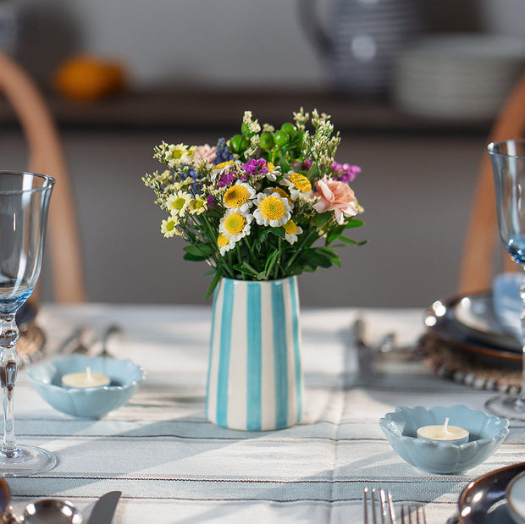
**Question:** Could you estimate how far the scalloped ceramic dish located at (444, 450) is from the camera? (Unit: centimetres) No need to be exact. Tell me briefly.
**Answer:** 89 cm, roughly.

**Question:** When you look at this photo, can you tell me which of the two, the blue and white striped vase located at (255, 355) or the yellow fruit located at (88, 78), is positioned farther away from the camera that took it? Tell me briefly.
**Answer:** Farther: the yellow fruit

**Question:** Which one's further back, point (284, 273) or point (480, 301)? Tell me briefly.
**Answer:** Point (480, 301), it's more distant.

**Question:** quick check: point (362, 44) or point (3, 225) closer to cam? Tell me briefly.
**Answer:** The nearer one is point (3, 225).

**Question:** What's the spatial distance between the scalloped ceramic dish located at (444, 450) and the blue and white striped vase located at (255, 355)? (Unit: centimetres) No need to be exact. Tell me briefly.
**Answer:** Roughly 18 cm in a straight line.

